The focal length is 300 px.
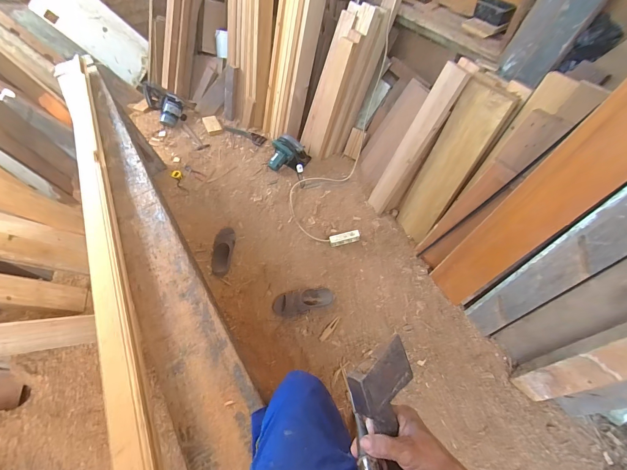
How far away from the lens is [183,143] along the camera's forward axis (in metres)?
2.003

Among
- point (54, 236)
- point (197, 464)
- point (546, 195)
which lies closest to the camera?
point (197, 464)

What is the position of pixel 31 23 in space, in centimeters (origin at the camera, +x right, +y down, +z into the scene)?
(-163.6, -122.7, 171.7)

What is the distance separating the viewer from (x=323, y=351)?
1.317m

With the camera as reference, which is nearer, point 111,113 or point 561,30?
point 561,30

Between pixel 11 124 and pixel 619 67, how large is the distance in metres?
2.453

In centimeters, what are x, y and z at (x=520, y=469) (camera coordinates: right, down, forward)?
(76.1, 86.0, 108.7)

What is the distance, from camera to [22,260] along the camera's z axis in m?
0.955

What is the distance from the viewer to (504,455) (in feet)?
3.634

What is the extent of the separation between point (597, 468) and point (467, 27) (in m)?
1.765

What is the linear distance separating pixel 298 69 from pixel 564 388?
187.4 cm

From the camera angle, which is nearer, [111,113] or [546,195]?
[546,195]

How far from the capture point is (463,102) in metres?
1.138

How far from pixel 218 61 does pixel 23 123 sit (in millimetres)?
1187

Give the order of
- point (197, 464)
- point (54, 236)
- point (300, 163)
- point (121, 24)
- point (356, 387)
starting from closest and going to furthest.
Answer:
point (356, 387)
point (197, 464)
point (54, 236)
point (300, 163)
point (121, 24)

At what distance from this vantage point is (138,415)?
21.88 inches

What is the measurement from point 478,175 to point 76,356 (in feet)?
5.150

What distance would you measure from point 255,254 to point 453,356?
1040mm

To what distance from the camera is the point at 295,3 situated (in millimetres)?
1475

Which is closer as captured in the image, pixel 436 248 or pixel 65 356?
pixel 65 356

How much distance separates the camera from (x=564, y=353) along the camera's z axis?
1012mm

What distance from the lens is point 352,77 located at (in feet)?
5.047

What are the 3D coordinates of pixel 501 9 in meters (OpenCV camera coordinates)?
(0.697, -0.835, 1.096)
